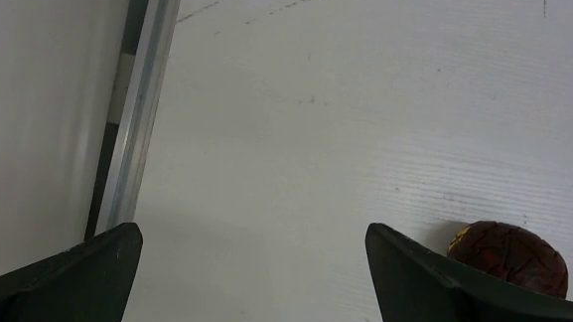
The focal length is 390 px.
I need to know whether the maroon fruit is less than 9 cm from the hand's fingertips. nope
